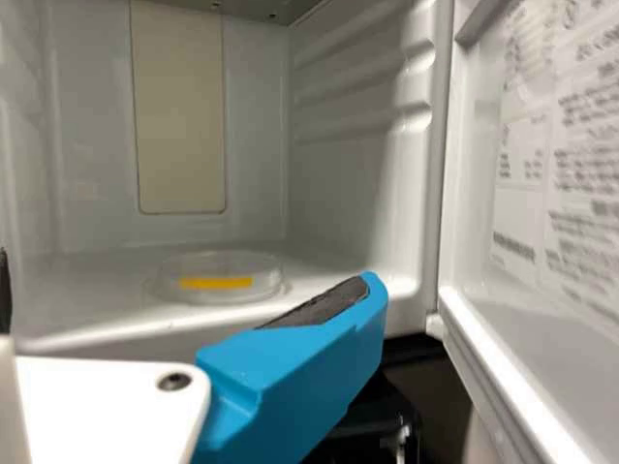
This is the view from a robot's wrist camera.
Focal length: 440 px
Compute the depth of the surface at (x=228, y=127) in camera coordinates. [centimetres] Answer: About 50.7 centimetres
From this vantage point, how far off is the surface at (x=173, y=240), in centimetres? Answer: About 49.5 centimetres
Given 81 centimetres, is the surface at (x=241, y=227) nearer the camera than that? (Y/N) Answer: Y
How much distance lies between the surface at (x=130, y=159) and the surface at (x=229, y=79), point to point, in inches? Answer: About 5.6 inches
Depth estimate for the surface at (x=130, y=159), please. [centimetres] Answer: About 46.4 centimetres
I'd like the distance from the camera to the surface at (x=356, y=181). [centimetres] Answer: About 39.5 centimetres
